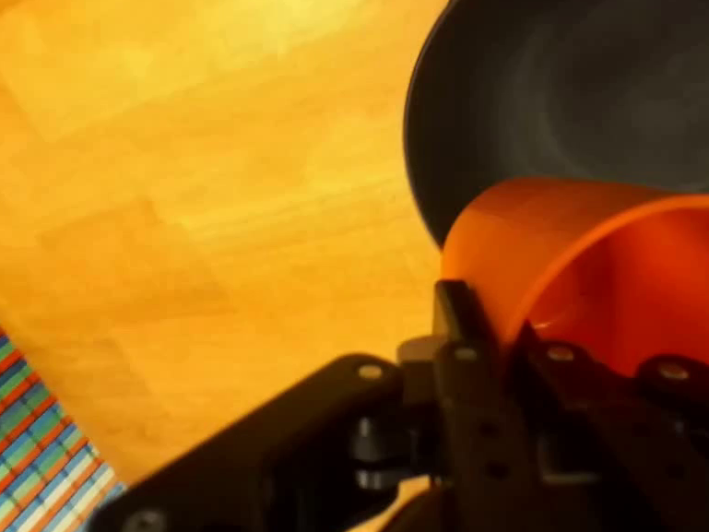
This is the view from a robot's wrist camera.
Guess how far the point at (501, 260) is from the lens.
15.4 centimetres
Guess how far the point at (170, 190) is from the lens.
44.4 centimetres
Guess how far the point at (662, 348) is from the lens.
18.5 centimetres
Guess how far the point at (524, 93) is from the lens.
30.1 centimetres
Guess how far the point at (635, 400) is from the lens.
10.6 centimetres
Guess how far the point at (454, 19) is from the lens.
25.6 centimetres
